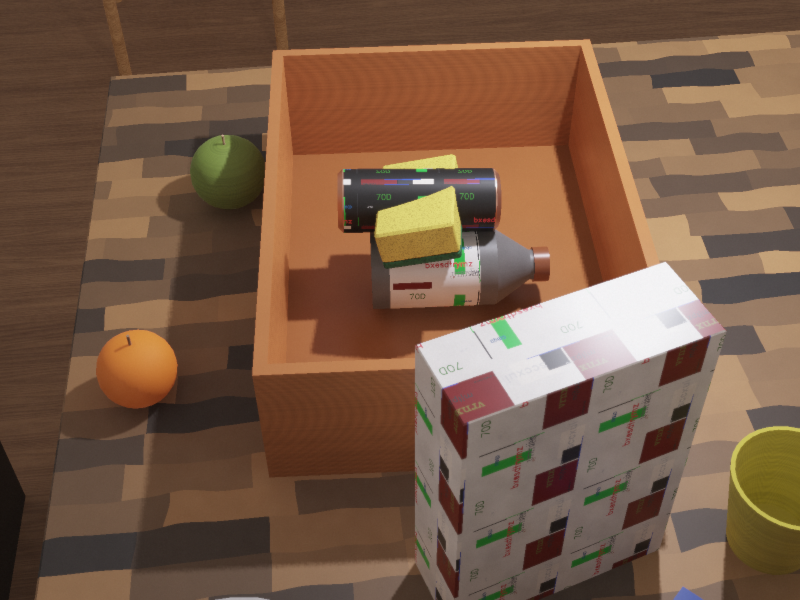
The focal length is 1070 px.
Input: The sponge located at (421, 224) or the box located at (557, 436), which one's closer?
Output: the box
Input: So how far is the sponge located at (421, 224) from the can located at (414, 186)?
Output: Approximately 43 millimeters.
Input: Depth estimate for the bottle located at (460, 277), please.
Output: 891 millimeters, roughly.
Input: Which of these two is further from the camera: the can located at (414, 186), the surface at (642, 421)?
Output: The can located at (414, 186) sits farther back.
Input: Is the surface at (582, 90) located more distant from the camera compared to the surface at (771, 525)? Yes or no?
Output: Yes
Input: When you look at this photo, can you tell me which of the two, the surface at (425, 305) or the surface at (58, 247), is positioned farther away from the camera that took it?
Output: The surface at (58, 247) is deeper.
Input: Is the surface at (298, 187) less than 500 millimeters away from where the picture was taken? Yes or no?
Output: No
